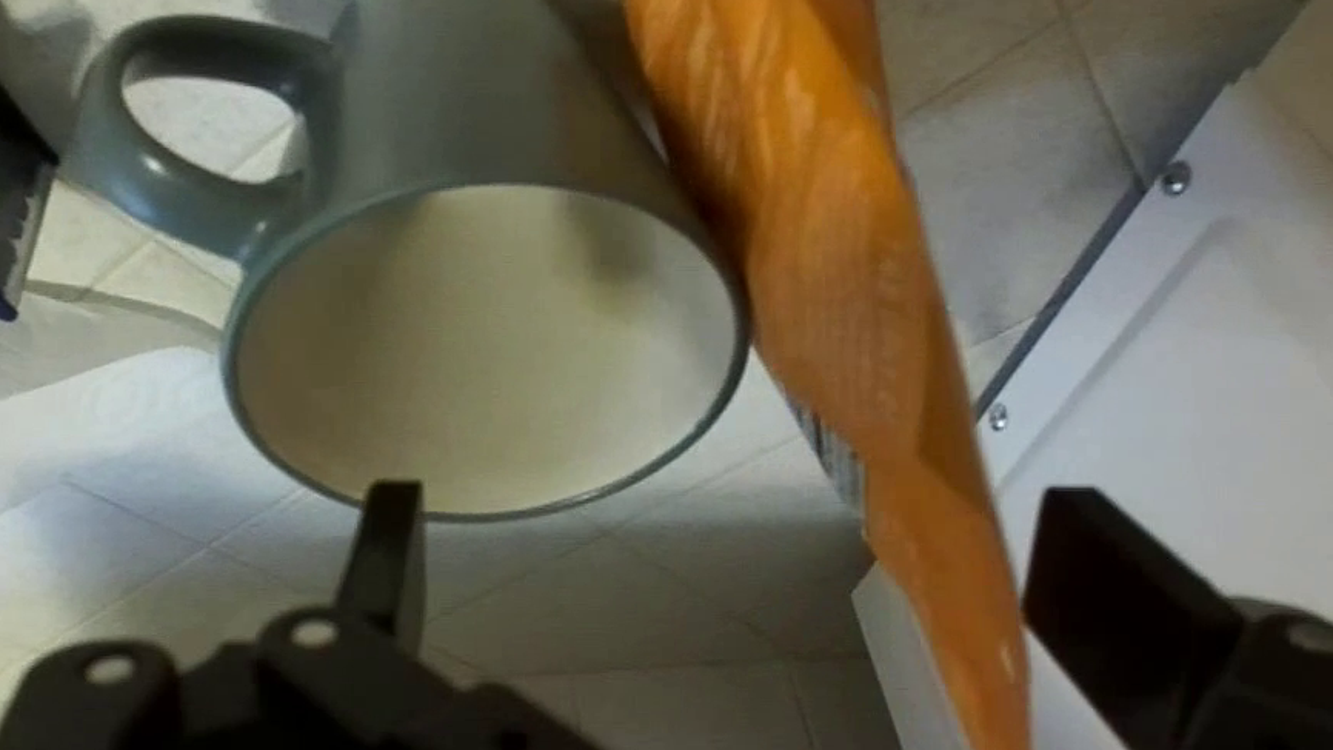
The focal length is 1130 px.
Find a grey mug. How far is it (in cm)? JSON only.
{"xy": [484, 336], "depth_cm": 26.7}
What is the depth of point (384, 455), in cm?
24.3
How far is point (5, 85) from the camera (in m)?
0.264
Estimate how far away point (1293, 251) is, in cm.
26.4
